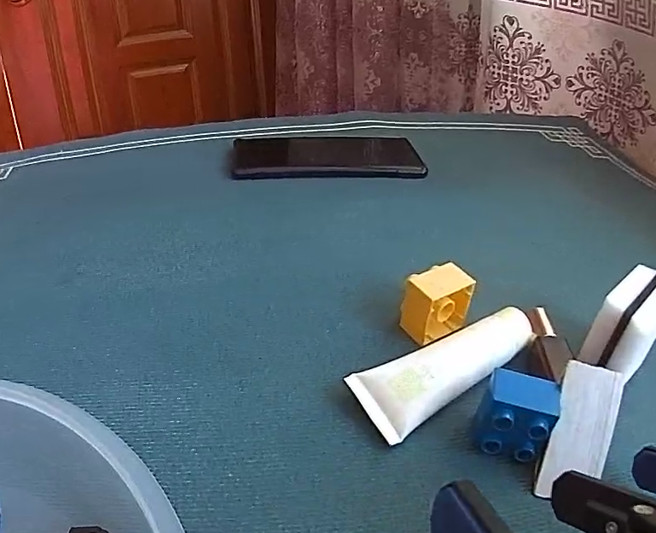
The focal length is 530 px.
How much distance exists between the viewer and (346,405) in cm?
23.2

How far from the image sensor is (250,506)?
0.185m

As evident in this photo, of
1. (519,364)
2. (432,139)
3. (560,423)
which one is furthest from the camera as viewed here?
(432,139)

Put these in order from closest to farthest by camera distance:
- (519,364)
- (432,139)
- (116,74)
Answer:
(519,364) → (432,139) → (116,74)

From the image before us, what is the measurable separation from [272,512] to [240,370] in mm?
79

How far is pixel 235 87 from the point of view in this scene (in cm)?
126.4

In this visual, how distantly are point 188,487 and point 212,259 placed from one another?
0.538 ft

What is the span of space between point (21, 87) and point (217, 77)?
1.614 ft

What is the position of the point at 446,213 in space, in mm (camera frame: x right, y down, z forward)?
(90, -41, 388)

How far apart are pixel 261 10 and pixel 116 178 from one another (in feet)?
3.114

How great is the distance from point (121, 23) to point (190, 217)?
0.984m

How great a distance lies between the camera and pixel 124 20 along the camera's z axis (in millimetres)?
1093

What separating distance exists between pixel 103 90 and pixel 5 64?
26.3cm

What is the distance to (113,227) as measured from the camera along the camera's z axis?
0.356 m

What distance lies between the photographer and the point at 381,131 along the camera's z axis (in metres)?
0.524

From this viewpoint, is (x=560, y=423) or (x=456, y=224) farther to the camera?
(x=456, y=224)

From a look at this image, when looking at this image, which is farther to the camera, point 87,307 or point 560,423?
point 87,307

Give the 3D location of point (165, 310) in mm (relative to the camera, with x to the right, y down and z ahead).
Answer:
(-90, 24, 280)

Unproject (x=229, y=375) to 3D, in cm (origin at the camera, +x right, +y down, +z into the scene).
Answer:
(-4.6, 5.2, 24.3)

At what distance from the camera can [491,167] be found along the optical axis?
468 mm

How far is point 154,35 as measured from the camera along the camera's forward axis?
1135 millimetres

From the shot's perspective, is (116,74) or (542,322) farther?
(116,74)

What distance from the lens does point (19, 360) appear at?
9.44 inches
